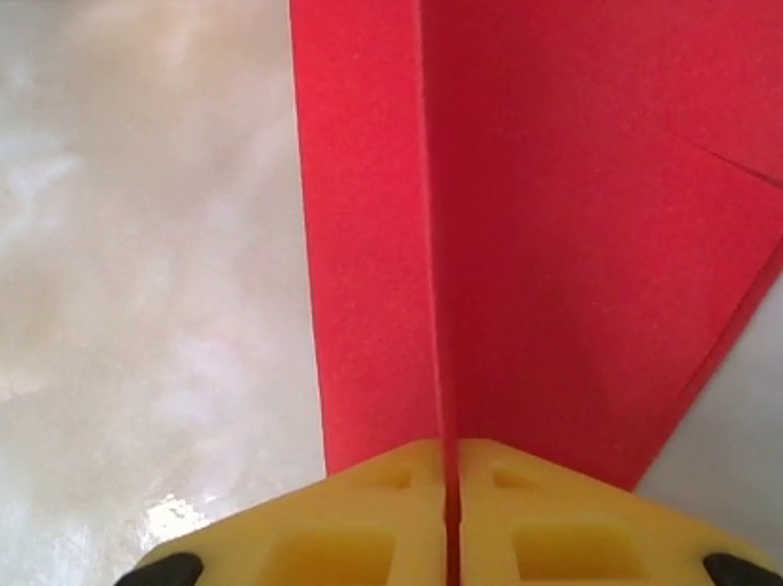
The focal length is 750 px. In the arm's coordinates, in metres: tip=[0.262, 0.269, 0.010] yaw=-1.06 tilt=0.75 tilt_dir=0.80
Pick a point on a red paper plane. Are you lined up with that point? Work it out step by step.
Red paper plane: pixel (606, 74)
Where the gripper would land if lowered vertically: (464, 474)
Offset right in the picture: about 0.022 m
Offset up in the picture: about 0.051 m
Picture right, in the arm's axes = (cos(yaw), sin(yaw)) = (cos(-1.06), sin(-1.06)) = (0.489, -0.872)
Picture up, in the arm's axes = (-sin(yaw), cos(yaw)) = (0.872, 0.489)
Move = offset right * picture right + offset up * picture up = 0.022 * (0.489, -0.872) + 0.051 * (0.872, 0.489) = (0.055, 0.006) m
New position = tip + move = (0.262, 0.269) + (0.055, 0.006) = (0.317, 0.275) m
Length of the move = sqrt(0.055^2 + 0.006^2) = 0.055 m
Lined up (within 0.02 m)? 0.055 >= 0.02, so no
